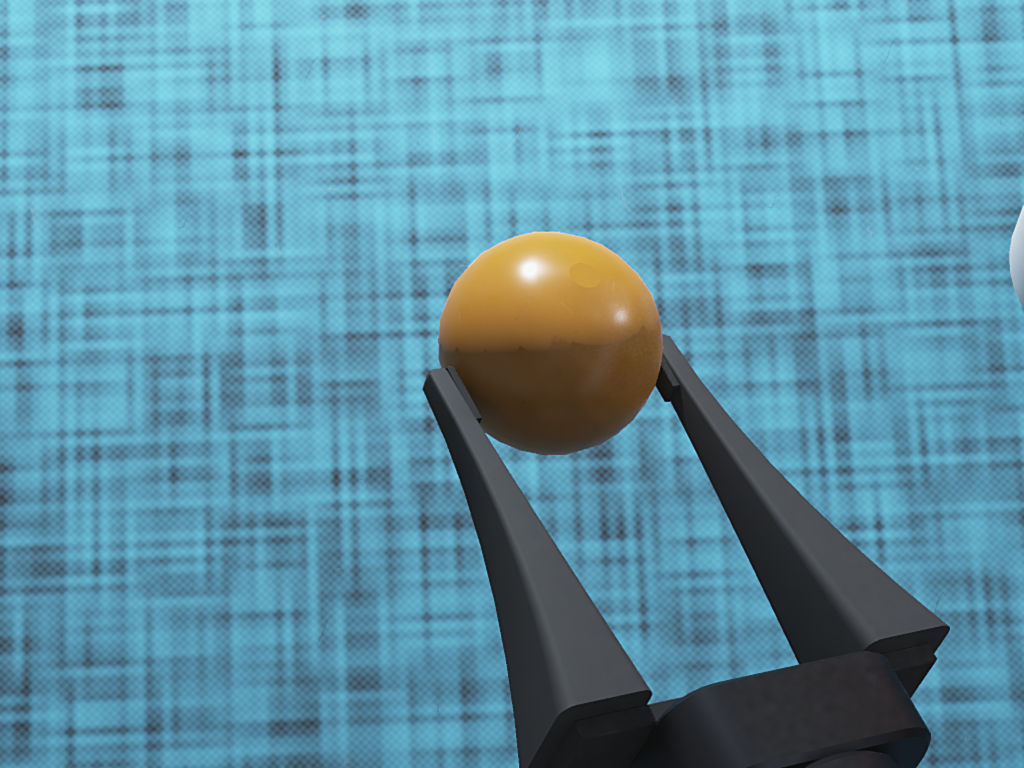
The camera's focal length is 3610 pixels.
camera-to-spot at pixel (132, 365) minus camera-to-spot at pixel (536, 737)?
256 mm

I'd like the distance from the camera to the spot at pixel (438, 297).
1174 mm

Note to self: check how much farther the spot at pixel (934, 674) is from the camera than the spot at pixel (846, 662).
209 mm

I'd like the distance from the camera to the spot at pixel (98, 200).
1184 mm

